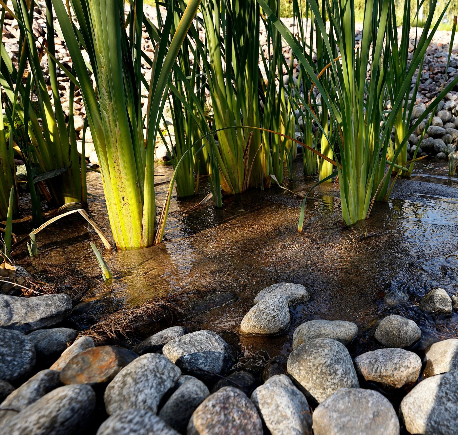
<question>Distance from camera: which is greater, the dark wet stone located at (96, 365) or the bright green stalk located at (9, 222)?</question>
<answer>The bright green stalk.</answer>
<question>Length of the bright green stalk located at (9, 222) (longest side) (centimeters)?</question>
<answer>14.5 centimeters.</answer>
